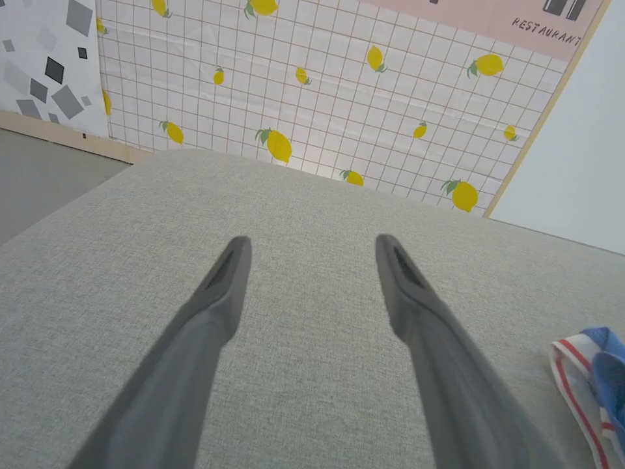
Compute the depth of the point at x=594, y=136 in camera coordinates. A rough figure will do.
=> Approximately 102 cm
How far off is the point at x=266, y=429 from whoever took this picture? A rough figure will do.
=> Approximately 18 cm
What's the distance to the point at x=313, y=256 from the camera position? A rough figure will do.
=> Approximately 30 cm
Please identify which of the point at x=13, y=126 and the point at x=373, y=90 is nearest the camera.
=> The point at x=373, y=90
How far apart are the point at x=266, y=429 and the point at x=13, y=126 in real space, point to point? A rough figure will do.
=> Approximately 146 cm
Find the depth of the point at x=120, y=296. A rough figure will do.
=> Approximately 23 cm
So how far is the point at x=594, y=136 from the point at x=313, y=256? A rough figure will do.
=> Approximately 121 cm
